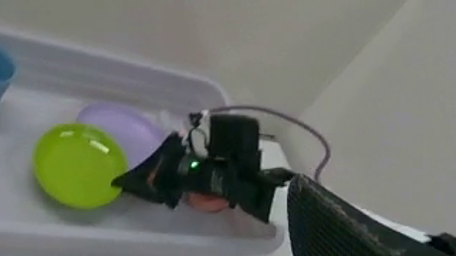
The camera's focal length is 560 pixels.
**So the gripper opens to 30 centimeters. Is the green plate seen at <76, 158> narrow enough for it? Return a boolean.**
True

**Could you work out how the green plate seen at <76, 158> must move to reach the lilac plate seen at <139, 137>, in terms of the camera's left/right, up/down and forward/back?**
Right: 9.8 centimeters, then up: 2.9 centimeters, then forward: 13.5 centimeters.

